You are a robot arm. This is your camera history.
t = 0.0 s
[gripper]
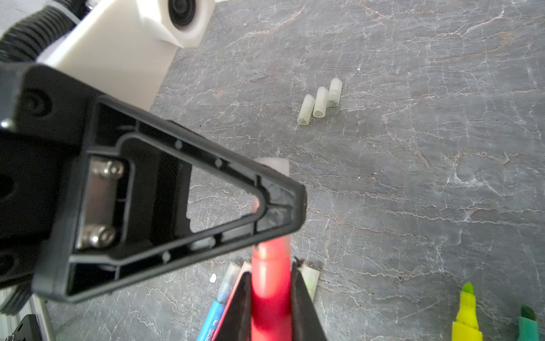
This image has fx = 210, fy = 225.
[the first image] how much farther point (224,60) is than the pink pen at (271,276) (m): 0.35
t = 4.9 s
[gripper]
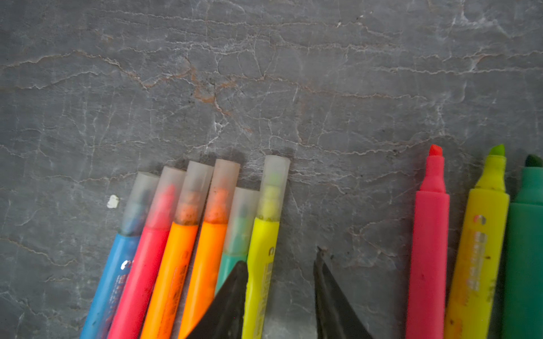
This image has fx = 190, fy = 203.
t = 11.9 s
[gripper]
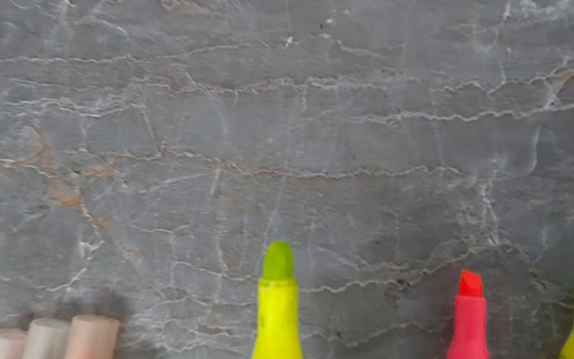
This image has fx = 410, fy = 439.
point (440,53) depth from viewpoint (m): 0.14
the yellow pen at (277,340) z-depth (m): 0.08
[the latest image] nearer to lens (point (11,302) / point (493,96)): point (493,96)
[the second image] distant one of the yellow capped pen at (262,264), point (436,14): point (436,14)
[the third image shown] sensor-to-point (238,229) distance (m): 0.14
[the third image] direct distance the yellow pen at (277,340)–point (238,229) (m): 0.07
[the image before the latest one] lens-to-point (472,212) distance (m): 0.10
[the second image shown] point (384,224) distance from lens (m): 0.11
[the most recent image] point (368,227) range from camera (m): 0.13
